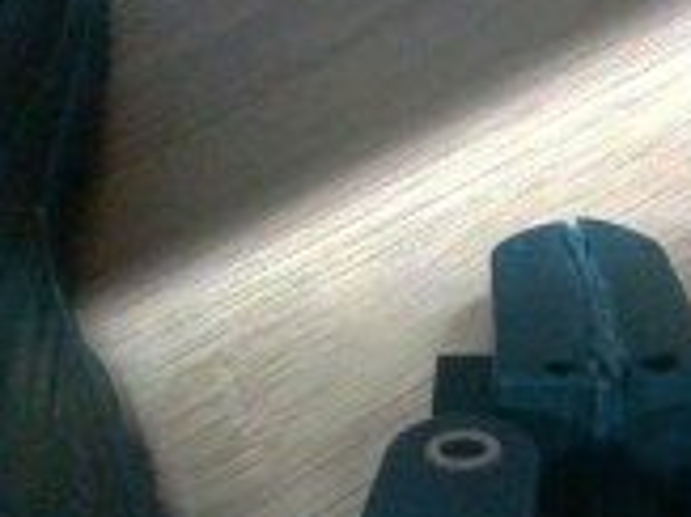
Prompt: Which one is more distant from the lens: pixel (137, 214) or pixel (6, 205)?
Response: That would be pixel (137, 214).

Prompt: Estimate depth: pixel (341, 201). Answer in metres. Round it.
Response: Pixel (341, 201) sits about 0.14 meters away.

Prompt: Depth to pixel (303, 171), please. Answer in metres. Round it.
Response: I'd estimate 0.14 meters.

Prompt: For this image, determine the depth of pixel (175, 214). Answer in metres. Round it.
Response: Around 0.15 meters.

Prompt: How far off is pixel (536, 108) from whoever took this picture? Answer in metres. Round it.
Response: It's 0.14 meters away.

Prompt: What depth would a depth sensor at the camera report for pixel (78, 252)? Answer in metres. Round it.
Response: It's 0.15 meters away.

